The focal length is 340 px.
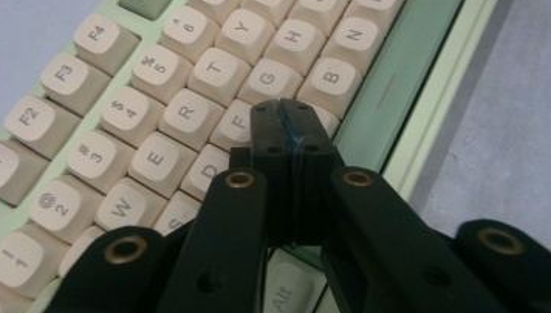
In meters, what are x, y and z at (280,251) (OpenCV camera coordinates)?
(0.001, 0.026, 0.091)

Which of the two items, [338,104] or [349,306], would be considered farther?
[338,104]

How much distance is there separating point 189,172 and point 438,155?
0.307 feet

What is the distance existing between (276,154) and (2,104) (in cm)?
16.2

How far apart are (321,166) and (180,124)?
5.3 centimetres

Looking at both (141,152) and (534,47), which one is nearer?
(141,152)

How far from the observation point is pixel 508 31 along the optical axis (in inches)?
5.72

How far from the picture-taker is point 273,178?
83mm

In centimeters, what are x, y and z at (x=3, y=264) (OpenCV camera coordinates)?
(-8.2, 3.3, 9.8)

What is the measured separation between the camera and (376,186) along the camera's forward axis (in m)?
0.076

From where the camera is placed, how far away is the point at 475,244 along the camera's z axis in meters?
0.063

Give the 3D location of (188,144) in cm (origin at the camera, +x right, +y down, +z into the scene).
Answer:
(-3.0, -0.4, 11.3)

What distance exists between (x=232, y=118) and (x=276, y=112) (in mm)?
19

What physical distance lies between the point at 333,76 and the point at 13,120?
110mm

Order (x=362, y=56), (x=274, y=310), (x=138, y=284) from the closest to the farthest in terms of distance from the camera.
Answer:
(x=138, y=284)
(x=274, y=310)
(x=362, y=56)

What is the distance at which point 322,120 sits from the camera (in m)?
0.109

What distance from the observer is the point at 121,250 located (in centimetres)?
6.2

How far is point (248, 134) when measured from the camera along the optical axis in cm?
10.6

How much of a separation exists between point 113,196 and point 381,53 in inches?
4.07

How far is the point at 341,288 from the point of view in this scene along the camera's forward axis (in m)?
0.076

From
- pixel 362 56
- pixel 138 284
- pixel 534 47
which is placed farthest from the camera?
pixel 534 47

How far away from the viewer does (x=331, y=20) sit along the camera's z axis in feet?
0.405

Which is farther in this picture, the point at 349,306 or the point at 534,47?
the point at 534,47
